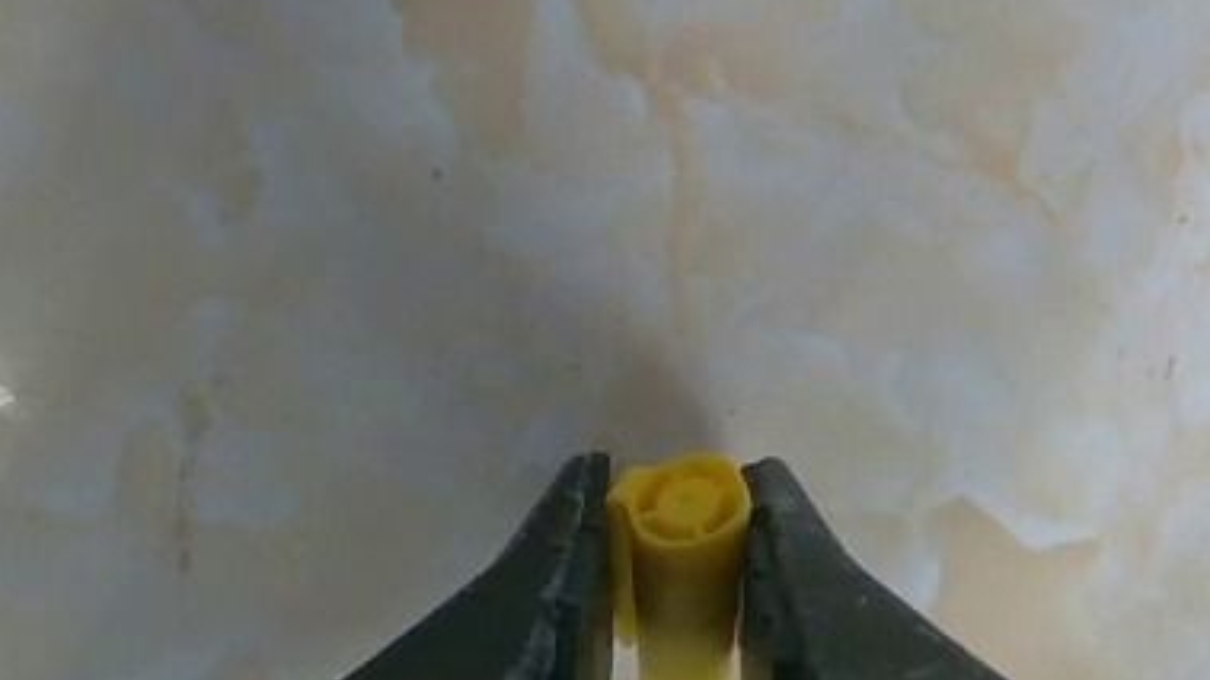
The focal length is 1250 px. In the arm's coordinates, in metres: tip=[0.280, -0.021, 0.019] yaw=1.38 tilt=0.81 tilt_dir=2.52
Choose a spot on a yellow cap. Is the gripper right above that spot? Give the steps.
Yellow cap: pixel (681, 525)
Spot straight below the gripper: (658, 475)
Gap right in the image ≈ -0.010 m
Gap up in the image ≈ 0.003 m
Image right, in the arm's axes = (cos(yaw), sin(yaw)) = (cos(1.38), sin(1.38)) = (0.190, 0.982)
Image up, in the arm's axes = (-sin(yaw), cos(yaw)) = (-0.982, 0.190)
Move = gap right * image right + gap up * image up = -0.010 * (0.190, 0.982) + 0.003 * (-0.982, 0.190) = (-0.005, -0.009) m
New position = tip + move = (0.280, -0.021) + (-0.005, -0.009) = (0.275, -0.030) m
Distance to move = sqrt((-0.005)^2 + (-0.009)^2) = 0.010 m
Lined up (within 0.02 m)? 0.010 < 0.02, so yes
